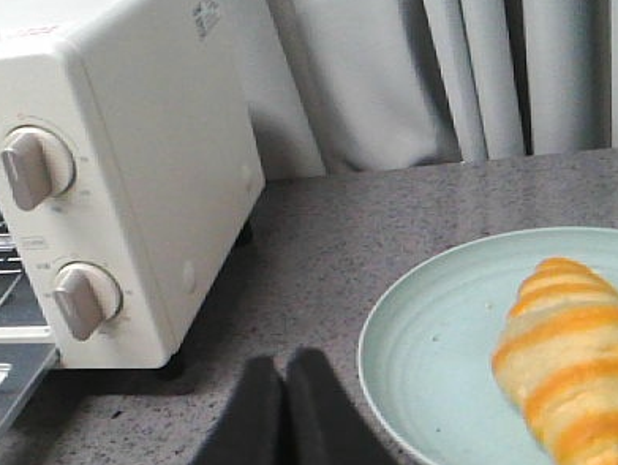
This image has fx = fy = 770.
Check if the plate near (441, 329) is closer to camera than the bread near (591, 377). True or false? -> False.
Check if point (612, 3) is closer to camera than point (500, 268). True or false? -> False.
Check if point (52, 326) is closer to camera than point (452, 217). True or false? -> True.
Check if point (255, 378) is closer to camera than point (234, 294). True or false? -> True.
